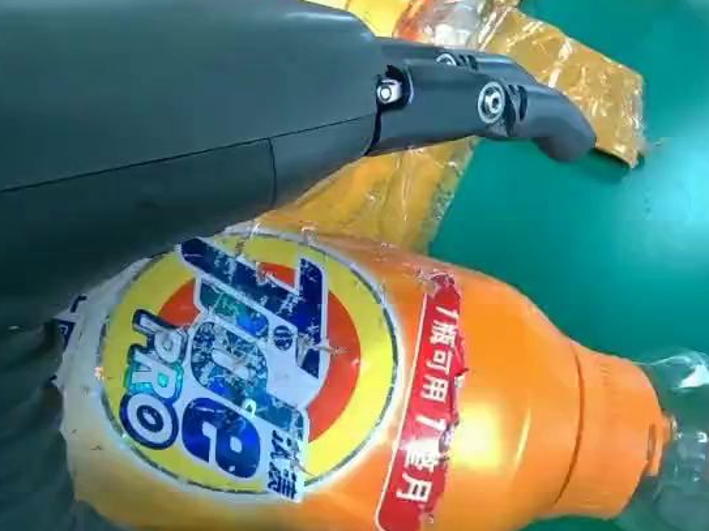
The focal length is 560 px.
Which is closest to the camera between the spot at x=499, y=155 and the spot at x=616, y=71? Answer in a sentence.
Of the two, the spot at x=499, y=155 and the spot at x=616, y=71, the one nearest the camera is the spot at x=499, y=155.
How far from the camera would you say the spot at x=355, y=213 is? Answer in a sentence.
The distance from the camera to the spot at x=355, y=213 comes out to 247 millimeters.
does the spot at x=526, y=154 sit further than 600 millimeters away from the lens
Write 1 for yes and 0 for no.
0
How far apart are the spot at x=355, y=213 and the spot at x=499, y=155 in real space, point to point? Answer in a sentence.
Taking depth into account, the spot at x=355, y=213 and the spot at x=499, y=155 are 97 millimeters apart.
